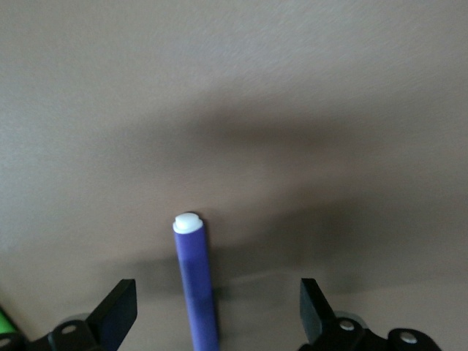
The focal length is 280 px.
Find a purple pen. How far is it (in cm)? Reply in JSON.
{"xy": [189, 229], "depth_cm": 14.2}
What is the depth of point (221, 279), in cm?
15.9
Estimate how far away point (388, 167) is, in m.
0.127
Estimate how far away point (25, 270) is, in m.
0.173
